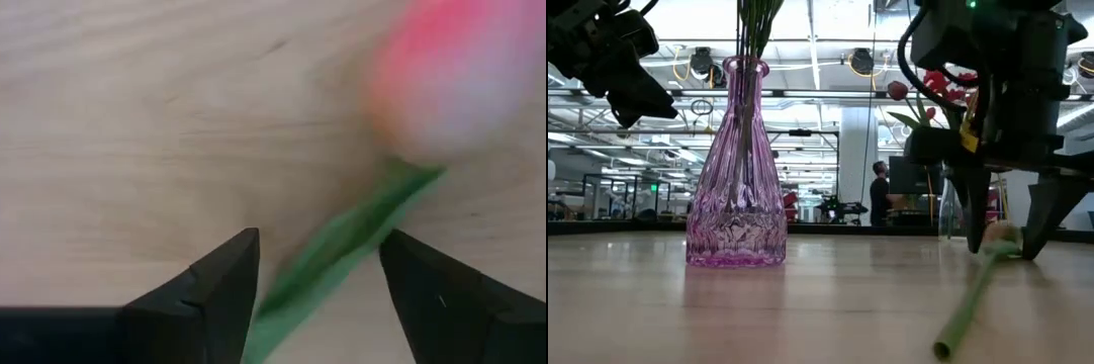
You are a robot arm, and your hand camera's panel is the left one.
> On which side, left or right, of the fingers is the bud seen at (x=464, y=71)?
From what I can see, right.
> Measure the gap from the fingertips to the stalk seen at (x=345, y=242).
Distance is 0.6 inches.
